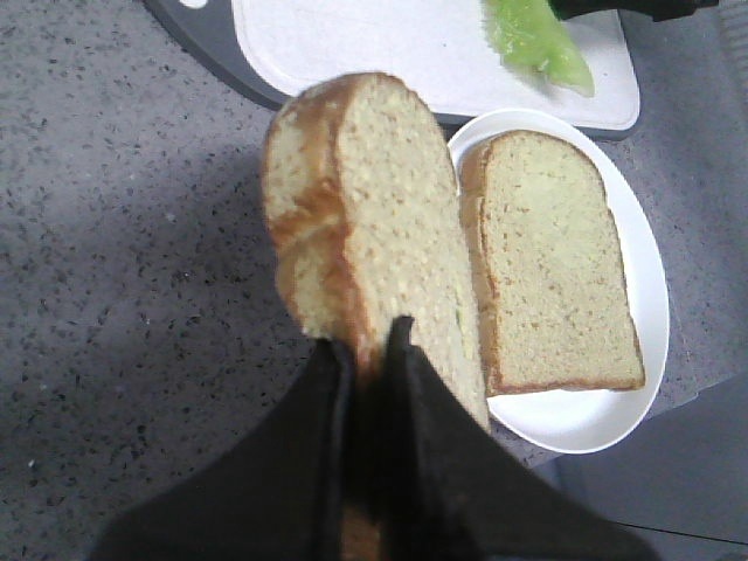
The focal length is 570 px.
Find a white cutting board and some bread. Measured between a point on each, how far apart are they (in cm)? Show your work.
White cutting board: pixel (297, 43), depth: about 27.2 cm
Bread: pixel (549, 281), depth: about 29.6 cm
Gap across the image: about 17.0 cm
Depth gap = 29.6 - 27.2 = 2.4 cm
Straight-line distance = sqrt(gap across the image^2 + depth gap^2) = sqrt(17.0^2 + 2.4^2) = 17.2 cm
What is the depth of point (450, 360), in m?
0.144
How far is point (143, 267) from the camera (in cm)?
21.4
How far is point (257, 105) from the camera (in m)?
0.258
